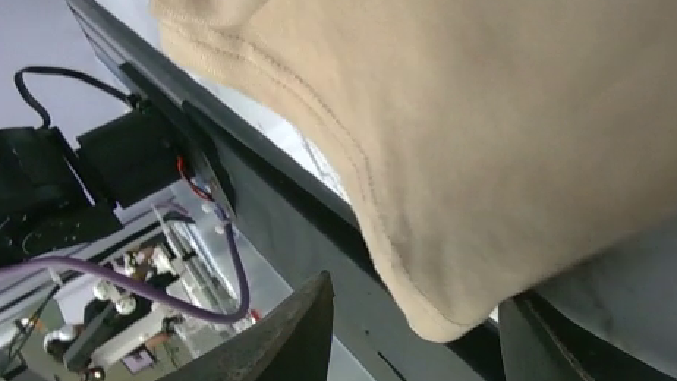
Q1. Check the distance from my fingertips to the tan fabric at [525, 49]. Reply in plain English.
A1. It's 7.5 centimeters.

